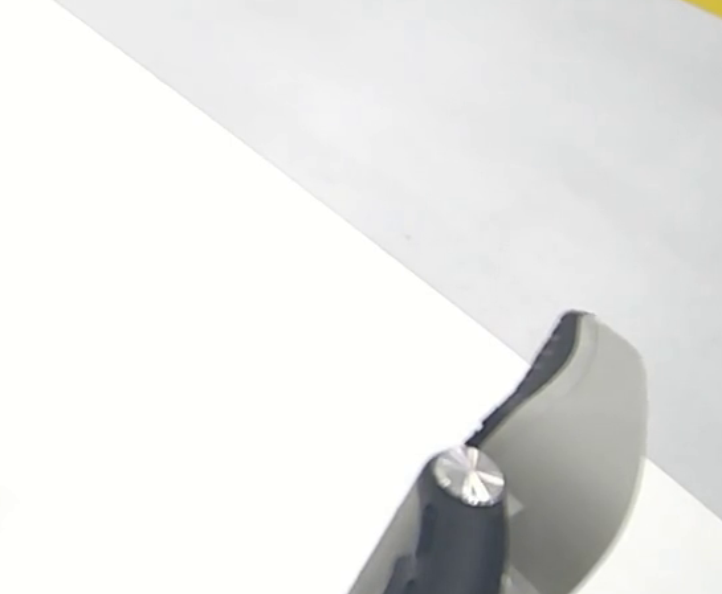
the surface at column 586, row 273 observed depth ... 119.6 cm
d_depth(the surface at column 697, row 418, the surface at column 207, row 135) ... 68.0 cm
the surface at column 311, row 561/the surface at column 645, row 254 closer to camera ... the surface at column 311, row 561
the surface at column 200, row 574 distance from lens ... 27.7 cm
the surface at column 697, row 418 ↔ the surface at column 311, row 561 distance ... 94.7 cm
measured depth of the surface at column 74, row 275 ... 34.4 cm
